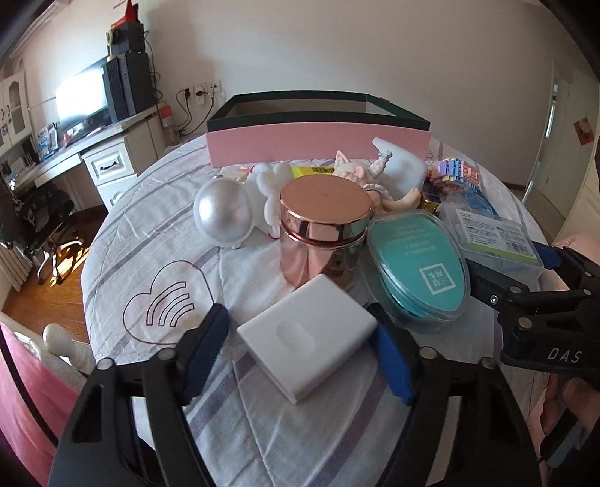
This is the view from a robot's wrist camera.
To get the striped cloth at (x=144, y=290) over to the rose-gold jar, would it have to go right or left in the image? right
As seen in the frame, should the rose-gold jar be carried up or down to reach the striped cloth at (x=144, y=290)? down
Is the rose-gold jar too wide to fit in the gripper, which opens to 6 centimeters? no
